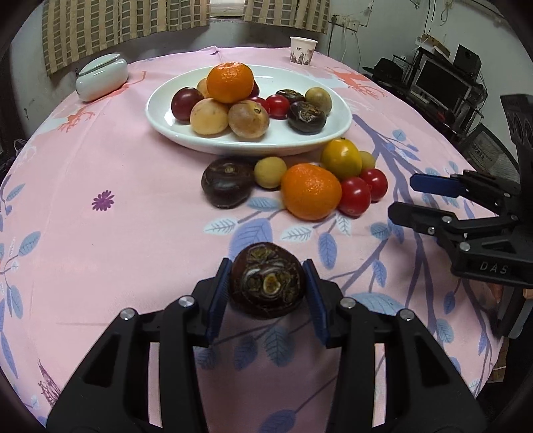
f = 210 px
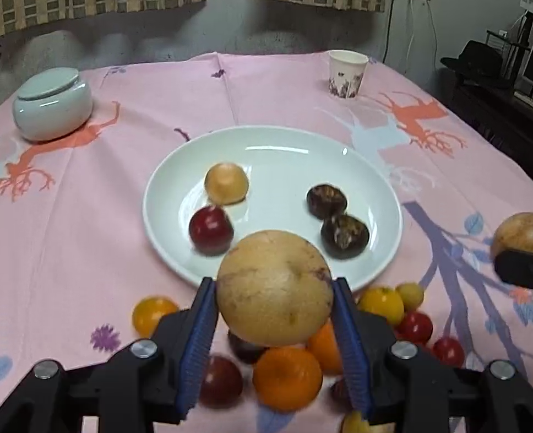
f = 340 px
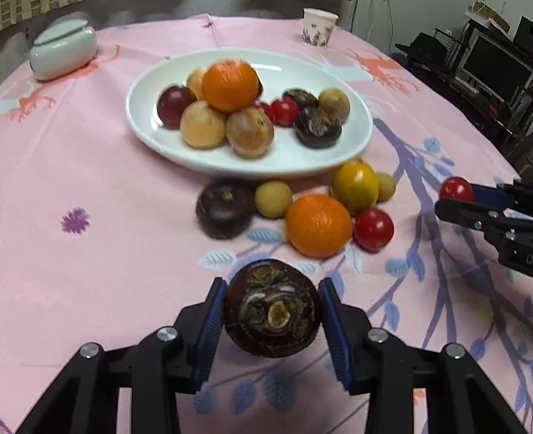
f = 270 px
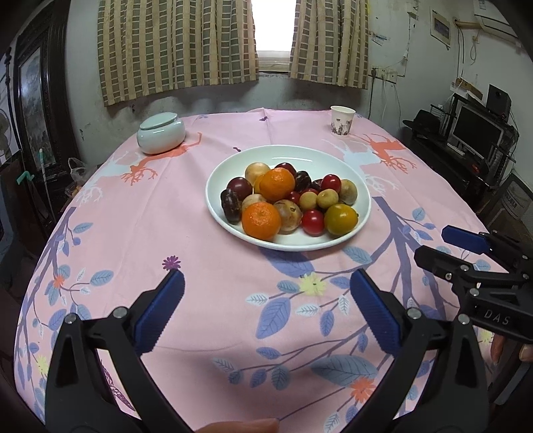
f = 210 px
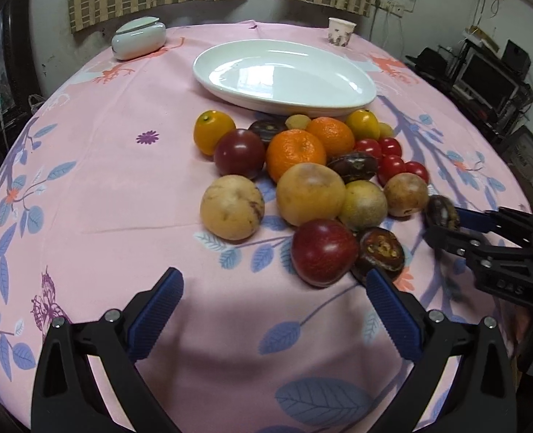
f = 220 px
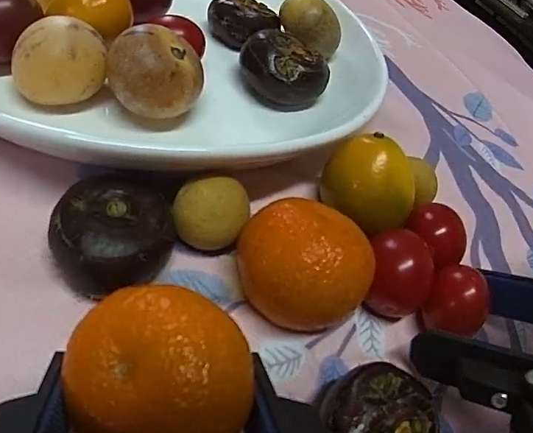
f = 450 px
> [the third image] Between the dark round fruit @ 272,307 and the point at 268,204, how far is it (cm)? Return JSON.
{"estimate_cm": 9.7}
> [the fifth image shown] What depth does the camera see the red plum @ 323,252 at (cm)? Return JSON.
{"estimate_cm": 11.1}
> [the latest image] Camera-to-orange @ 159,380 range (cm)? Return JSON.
{"estimate_cm": 8.5}
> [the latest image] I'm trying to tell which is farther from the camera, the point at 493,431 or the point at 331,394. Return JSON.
{"estimate": "point at 493,431"}
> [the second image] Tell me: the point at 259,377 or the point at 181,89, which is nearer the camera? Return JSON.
{"estimate": "point at 259,377"}
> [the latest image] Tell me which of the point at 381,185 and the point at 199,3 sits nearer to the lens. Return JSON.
{"estimate": "point at 381,185"}
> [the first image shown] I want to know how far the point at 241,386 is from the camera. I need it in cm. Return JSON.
{"estimate_cm": 8.1}
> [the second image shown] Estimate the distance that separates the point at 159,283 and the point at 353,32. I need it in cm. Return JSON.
{"estimate_cm": 123.4}
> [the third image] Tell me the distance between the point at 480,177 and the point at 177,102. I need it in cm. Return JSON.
{"estimate_cm": 38.9}
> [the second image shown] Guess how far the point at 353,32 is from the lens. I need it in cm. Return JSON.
{"estimate_cm": 114.6}
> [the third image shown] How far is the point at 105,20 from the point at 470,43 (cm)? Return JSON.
{"estimate_cm": 191.3}
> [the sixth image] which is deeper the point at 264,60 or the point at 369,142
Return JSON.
{"estimate": "point at 264,60"}
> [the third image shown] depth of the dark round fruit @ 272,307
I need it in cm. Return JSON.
{"estimate_cm": 10.0}
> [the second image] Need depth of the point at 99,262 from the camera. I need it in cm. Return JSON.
{"estimate_cm": 28.9}
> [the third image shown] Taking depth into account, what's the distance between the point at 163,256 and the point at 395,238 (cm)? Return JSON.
{"estimate_cm": 17.7}
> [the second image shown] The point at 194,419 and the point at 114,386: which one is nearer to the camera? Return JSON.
{"estimate": "point at 114,386"}
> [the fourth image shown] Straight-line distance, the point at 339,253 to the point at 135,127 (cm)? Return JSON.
{"estimate_cm": 130.9}
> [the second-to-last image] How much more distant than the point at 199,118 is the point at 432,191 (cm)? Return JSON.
{"estimate_cm": 3.2}
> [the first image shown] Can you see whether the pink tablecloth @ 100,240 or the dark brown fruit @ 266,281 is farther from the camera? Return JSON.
{"estimate": "pink tablecloth"}
